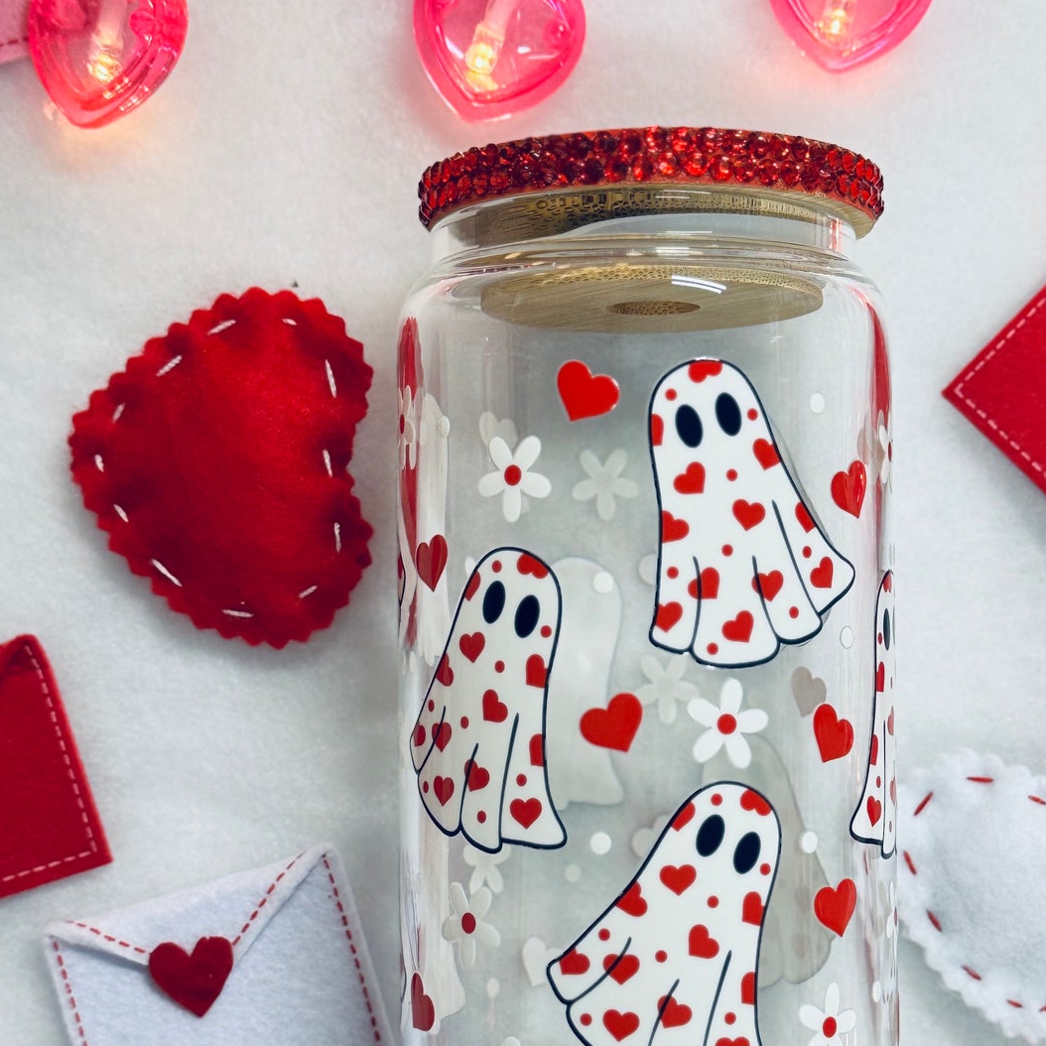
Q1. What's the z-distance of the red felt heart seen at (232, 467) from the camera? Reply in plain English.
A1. In camera coordinates, the red felt heart seen at (232, 467) has a depth of 0.290 metres.

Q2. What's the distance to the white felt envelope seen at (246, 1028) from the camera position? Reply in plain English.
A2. The distance between the camera and the white felt envelope seen at (246, 1028) comes out to 0.305 metres.

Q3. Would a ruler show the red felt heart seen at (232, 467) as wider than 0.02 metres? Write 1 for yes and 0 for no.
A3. 1

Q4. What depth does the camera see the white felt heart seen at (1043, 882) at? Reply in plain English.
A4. From the lens, the white felt heart seen at (1043, 882) is about 0.302 metres away.

